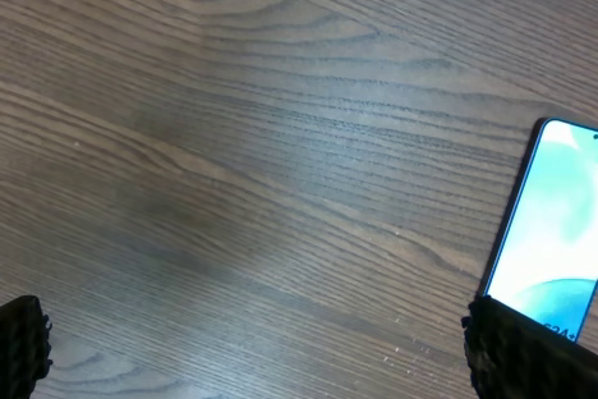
Q: How far do I shift left or right to line up with the phone at 582,168? [cm] Tell me briefly.
A: To be in line with the phone at 582,168, the fingertips should slide 23.1 cm right.
